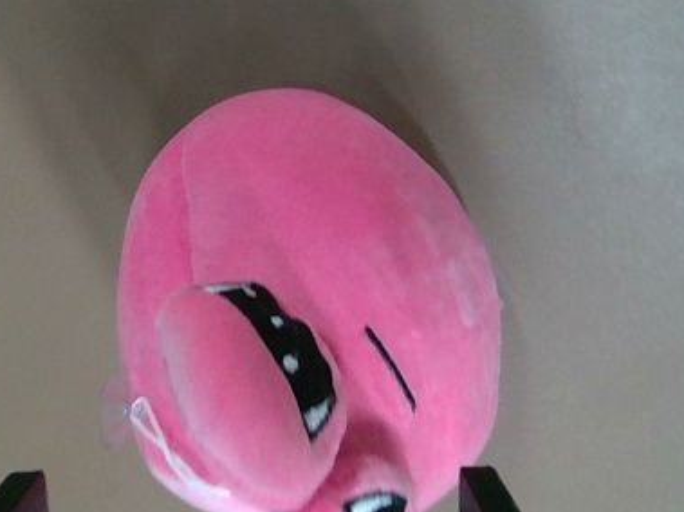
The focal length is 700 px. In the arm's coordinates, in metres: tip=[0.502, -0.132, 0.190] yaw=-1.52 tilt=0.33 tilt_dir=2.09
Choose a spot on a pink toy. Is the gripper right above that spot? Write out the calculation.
Pink toy: at (309, 305)
Going straight down, the gripper lands at: (256, 476)
Gap right in the image ≈ -0.005 m (as if seen from straight overhead; perspective puts the point's pixel right of the landing spot)
Gap up in the image ≈ 0.019 m
Image right, in the arm's axes = (cos(yaw), sin(yaw)) = (cos(-1.52), sin(-1.52)) = (0.051, -0.999)
Image up, in the arm's axes = (-sin(yaw), cos(yaw)) = (0.999, 0.051)
Move = gap right * image right + gap up * image up = -0.005 * (0.051, -0.999) + 0.019 * (0.999, 0.051) = (0.019, 0.006) m
Target = tip + move = (0.502, -0.132) + (0.019, 0.006) = (0.521, -0.126) m
Distance to move = sqrt(0.019^2 + 0.006^2) = 0.01992 m
Lined up (within 0.02 m)? 0.01992 < 0.02, so yes
